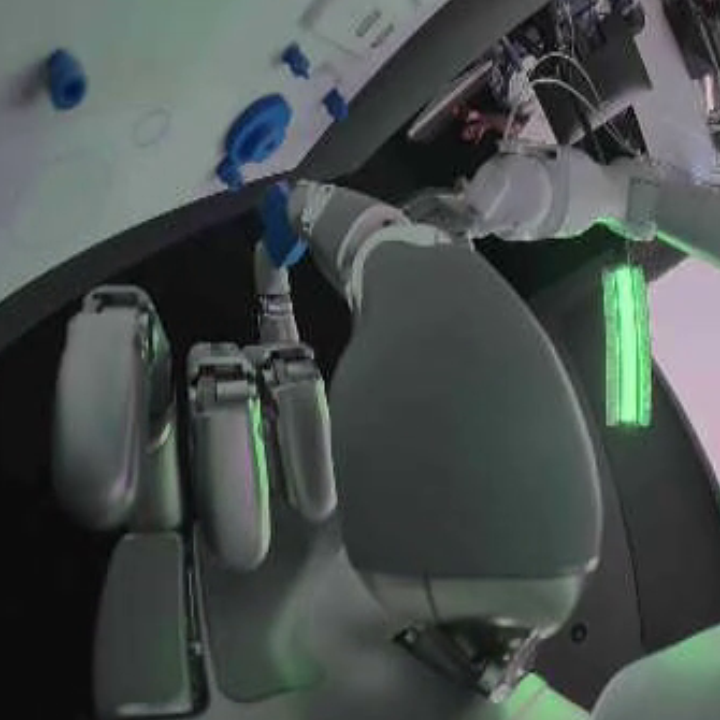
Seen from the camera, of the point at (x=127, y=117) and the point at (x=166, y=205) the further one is the point at (x=166, y=205).
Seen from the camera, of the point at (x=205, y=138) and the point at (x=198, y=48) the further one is the point at (x=205, y=138).
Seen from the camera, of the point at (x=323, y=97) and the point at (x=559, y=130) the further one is the point at (x=559, y=130).
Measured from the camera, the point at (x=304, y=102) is 219 millimeters away.
